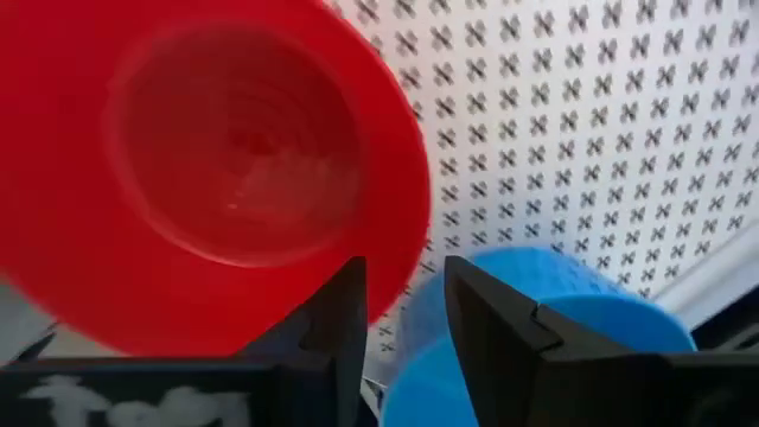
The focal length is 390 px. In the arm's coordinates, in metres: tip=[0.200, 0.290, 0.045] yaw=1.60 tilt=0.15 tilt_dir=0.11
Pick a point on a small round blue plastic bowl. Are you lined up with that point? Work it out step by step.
Small round blue plastic bowl: at (428, 396)
Spot straight below the gripper: (403, 194)
Offset right in the picture: about 0.011 m
Offset up in the picture: about -0.077 m
Picture right, in the arm's axes = (cos(yaw), sin(yaw)) = (cos(1.60), sin(1.60)) = (-0.029, 1.000)
Picture up, in the arm's axes = (-sin(yaw), cos(yaw)) = (-1.000, -0.029)
Move = offset right * picture right + offset up * picture up = 0.011 * (-0.029, 1.000) + (-0.077) * (-1.000, -0.029) = (0.077, 0.013) m
Goal = tip + move = (0.200, 0.290) + (0.077, 0.013) = (0.277, 0.303) m
Length of the move = sqrt(0.077^2 + 0.013^2) = 0.078 m
Lined up (within 0.02 m)? 0.078 >= 0.02, so no
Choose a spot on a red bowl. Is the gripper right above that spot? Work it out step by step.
Red bowl: at (215, 160)
Spot straight below the gripper: (403, 194)
Offset right in the picture: about -0.071 m
Offset up in the picture: about 0.015 m
Picture right, in the arm's axes = (cos(yaw), sin(yaw)) = (cos(1.60), sin(1.60)) = (-0.029, 1.000)
Picture up, in the arm's axes = (-sin(yaw), cos(yaw)) = (-1.000, -0.029)
Move = offset right * picture right + offset up * picture up = -0.071 * (-0.029, 1.000) + 0.015 * (-1.000, -0.029) = (-0.013, -0.071) m
Goal = tip + move = (0.200, 0.290) + (-0.013, -0.071) = (0.187, 0.219) m
Length of the move = sqrt((-0.013)^2 + (-0.071)^2) = 0.072 m
Lined up (within 0.02 m)? 0.072 >= 0.02, so no
